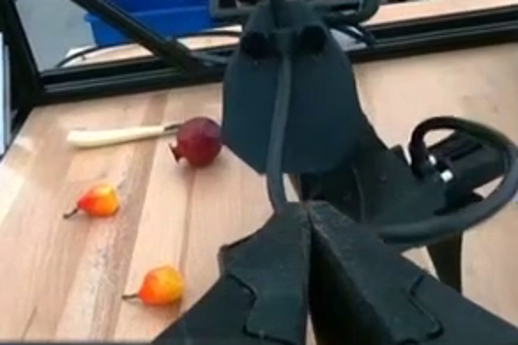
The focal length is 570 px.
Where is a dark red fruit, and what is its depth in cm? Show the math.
Location: (197, 147)
Endpoints: (190, 163), (206, 118)
Size in pixels = √((206 - 190)² + (163 - 118)²) = 48 px
Actual size ≈ 4.8 cm
Depth = focal length · actual size / size in pixels = 570 · 4.8 / 48 = 57.0 cm
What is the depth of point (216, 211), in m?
0.517
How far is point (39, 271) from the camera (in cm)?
48.1
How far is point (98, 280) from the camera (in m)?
0.461
